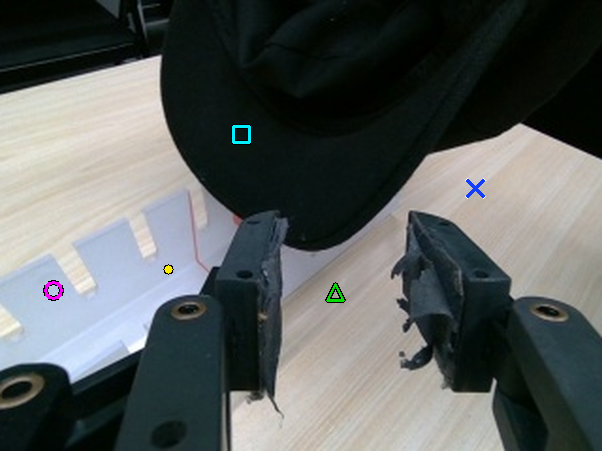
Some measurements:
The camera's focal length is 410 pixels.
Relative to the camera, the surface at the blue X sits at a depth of 37.9 cm.
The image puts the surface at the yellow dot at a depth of 26.1 cm.
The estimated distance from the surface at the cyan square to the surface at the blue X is 26.9 cm.
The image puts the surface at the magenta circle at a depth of 20.7 cm.
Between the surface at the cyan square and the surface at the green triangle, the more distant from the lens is the surface at the green triangle.
